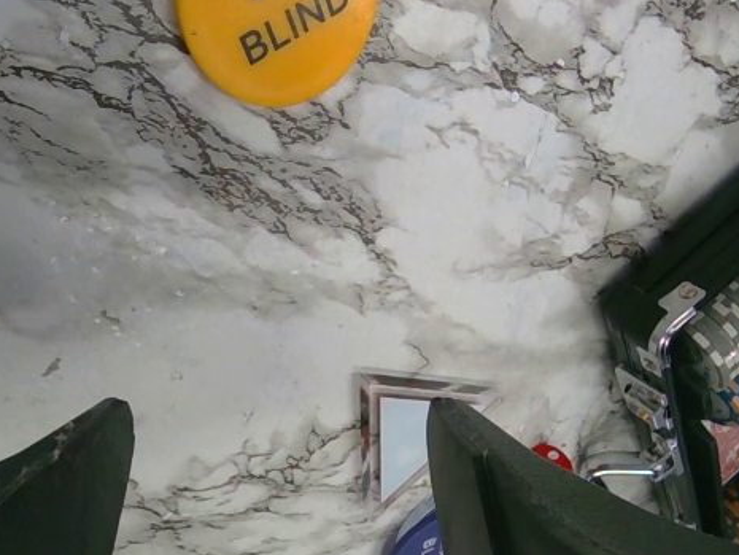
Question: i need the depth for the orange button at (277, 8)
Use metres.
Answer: 0.155m or so.

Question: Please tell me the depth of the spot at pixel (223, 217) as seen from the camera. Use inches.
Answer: The camera is 6.9in from the spot at pixel (223, 217).

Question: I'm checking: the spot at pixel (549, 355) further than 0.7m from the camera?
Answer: no

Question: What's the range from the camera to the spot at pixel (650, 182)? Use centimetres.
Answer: Maybe 26.5cm.

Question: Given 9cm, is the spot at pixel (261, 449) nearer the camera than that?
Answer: no

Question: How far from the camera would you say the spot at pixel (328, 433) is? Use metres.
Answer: 0.236m, roughly.

